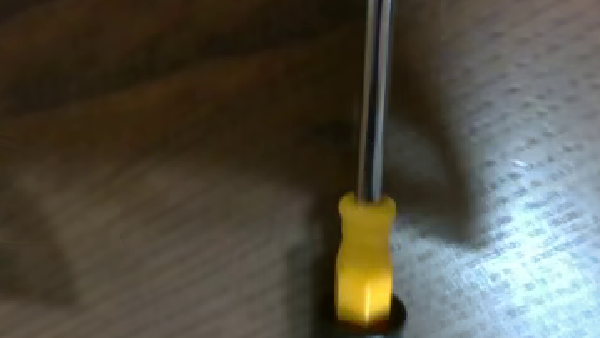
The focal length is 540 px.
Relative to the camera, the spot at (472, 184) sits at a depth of 10.9 centimetres.
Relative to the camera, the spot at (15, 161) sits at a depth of 10.3 centimetres.
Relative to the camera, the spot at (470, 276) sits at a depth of 11.7 centimetres.
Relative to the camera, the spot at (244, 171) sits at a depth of 10.5 centimetres.
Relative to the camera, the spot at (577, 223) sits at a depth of 11.3 centimetres.
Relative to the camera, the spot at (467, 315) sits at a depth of 12.1 centimetres.
